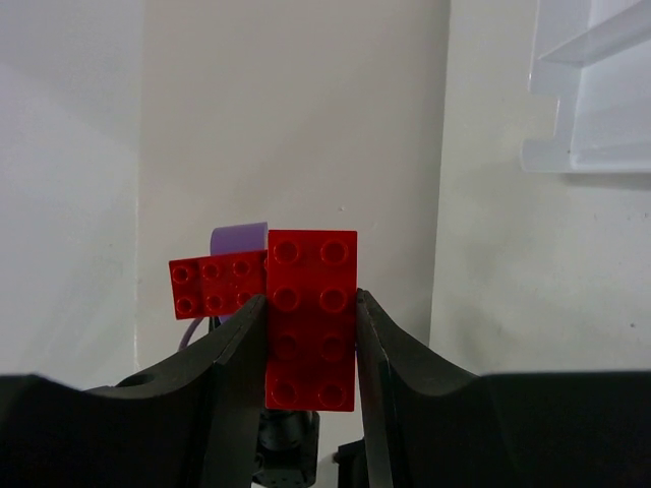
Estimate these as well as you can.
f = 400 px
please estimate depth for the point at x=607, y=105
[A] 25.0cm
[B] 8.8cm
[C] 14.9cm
A
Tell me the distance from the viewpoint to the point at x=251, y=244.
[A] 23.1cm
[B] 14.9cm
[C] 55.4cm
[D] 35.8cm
A
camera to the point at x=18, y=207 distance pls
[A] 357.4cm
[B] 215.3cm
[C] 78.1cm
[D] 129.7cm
C
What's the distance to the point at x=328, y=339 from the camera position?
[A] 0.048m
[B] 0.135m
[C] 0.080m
B
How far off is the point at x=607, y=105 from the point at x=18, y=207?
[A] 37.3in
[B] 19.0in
A
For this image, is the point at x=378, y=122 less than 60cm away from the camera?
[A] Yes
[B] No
B
